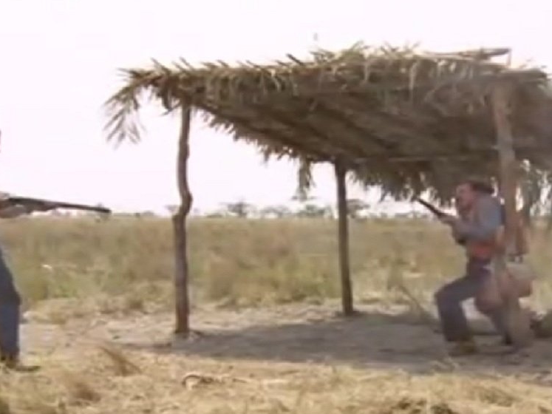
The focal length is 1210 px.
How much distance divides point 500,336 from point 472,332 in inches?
12.9

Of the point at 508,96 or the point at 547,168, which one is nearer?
the point at 508,96

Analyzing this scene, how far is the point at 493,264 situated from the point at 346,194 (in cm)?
513

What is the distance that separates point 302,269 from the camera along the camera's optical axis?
747 inches

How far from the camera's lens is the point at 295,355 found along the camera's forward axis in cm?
937

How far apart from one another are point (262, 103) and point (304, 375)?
3.58m

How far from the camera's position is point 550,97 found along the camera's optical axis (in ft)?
31.6

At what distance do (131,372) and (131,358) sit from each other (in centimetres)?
97

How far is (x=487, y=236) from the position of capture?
9434 millimetres

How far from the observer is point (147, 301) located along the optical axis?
14549mm

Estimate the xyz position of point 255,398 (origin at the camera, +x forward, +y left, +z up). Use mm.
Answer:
(6573, 112, -1034)

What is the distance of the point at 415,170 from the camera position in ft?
46.0

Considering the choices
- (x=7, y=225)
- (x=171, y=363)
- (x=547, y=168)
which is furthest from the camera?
(x=7, y=225)

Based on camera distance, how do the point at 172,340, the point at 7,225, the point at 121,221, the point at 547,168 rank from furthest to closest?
1. the point at 121,221
2. the point at 7,225
3. the point at 547,168
4. the point at 172,340

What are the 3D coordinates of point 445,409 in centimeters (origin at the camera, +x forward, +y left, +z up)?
(597, -84, -100)

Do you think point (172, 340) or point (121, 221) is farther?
point (121, 221)

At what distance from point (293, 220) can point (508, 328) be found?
47840mm

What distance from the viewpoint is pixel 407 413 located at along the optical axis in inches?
232

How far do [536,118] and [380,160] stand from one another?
10.3ft

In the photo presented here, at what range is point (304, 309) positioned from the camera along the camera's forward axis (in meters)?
14.2

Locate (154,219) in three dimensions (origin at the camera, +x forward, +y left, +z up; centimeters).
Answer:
(5366, 535, -54)

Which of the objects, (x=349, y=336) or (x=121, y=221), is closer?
(x=349, y=336)

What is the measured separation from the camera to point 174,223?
11372 millimetres
